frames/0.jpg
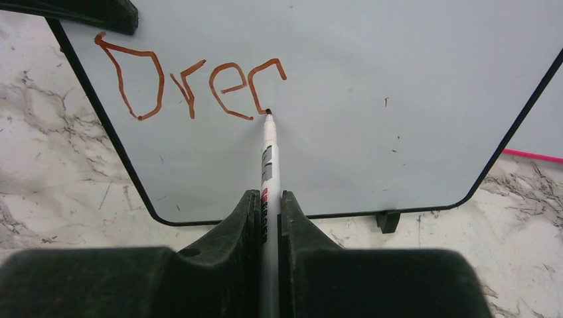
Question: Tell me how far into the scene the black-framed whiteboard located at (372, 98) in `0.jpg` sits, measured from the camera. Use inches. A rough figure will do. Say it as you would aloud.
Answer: Eight inches

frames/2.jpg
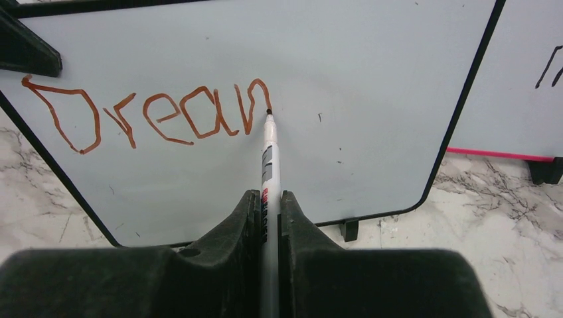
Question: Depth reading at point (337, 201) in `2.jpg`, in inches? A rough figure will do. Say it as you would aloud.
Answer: Ten inches

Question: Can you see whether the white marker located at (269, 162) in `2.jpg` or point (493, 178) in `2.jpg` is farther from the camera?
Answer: Point (493, 178) in `2.jpg`

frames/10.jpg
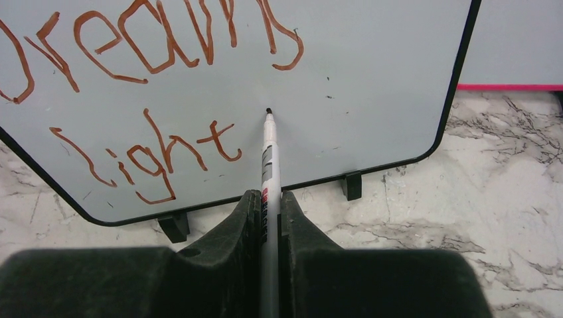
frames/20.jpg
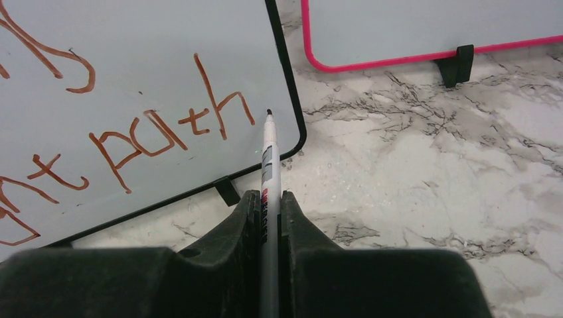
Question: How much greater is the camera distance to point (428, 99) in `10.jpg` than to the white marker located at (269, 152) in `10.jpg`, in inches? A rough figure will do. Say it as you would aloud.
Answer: Two inches

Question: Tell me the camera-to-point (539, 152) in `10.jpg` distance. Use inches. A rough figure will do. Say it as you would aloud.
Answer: Eleven inches

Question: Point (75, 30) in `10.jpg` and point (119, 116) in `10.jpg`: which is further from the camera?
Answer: Point (119, 116) in `10.jpg`

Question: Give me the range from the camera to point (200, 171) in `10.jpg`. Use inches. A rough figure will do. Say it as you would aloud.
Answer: Nine inches

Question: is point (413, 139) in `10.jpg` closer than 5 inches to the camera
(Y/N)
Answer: N

